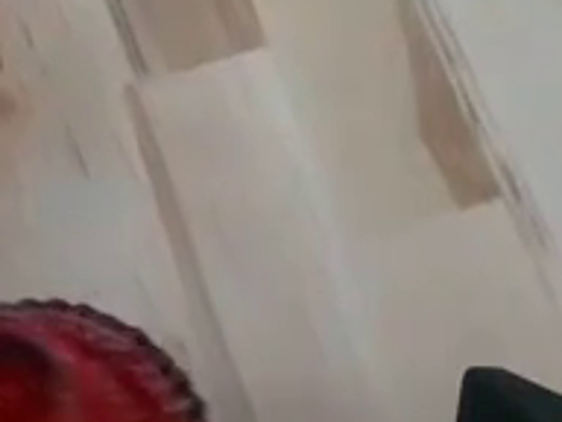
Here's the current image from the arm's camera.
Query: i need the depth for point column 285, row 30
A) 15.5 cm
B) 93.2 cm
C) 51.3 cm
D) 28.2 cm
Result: D
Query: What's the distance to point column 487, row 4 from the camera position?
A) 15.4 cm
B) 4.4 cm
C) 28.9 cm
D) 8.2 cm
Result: C
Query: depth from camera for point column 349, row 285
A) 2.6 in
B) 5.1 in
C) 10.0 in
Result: C
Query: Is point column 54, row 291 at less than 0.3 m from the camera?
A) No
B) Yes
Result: B
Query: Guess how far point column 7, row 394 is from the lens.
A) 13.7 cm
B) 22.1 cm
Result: A
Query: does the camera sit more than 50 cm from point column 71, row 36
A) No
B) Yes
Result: A
